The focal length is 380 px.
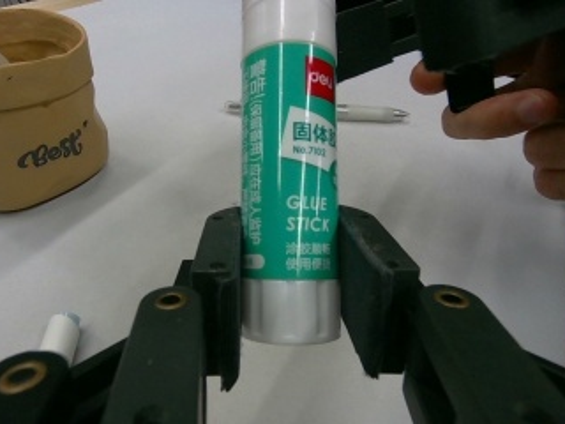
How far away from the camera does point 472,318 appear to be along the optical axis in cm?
6.2

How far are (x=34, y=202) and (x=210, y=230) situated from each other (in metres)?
0.161

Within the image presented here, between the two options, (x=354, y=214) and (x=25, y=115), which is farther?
(x=25, y=115)

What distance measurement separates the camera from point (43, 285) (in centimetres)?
16.8

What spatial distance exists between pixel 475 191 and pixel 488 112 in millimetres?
139

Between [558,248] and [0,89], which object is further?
[558,248]

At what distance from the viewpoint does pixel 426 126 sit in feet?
1.073

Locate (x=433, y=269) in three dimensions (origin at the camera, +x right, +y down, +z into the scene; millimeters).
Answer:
(82, 31, 214)

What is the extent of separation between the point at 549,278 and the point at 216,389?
7.59 inches

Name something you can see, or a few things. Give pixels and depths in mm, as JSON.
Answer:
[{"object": "white pen", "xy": [350, 112], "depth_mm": 310}]

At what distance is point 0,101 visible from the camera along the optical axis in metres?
0.155

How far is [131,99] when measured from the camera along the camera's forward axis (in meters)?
0.292

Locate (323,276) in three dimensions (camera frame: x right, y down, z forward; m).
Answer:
(0.008, 0.013, 0.081)

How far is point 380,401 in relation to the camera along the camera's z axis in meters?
0.158

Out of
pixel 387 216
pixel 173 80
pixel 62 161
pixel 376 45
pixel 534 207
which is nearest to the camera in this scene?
pixel 376 45

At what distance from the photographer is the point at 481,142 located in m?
0.321

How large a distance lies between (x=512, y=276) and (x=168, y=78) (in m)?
0.290

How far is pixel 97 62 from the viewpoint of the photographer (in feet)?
1.074
